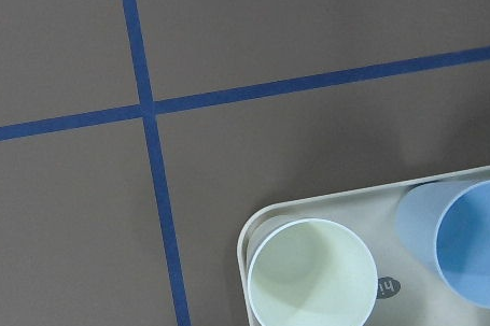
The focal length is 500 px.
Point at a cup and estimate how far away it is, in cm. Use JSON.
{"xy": [471, 230], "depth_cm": 35.7}
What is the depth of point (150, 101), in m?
0.369
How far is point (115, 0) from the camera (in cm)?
36.5
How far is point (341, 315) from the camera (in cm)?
31.5
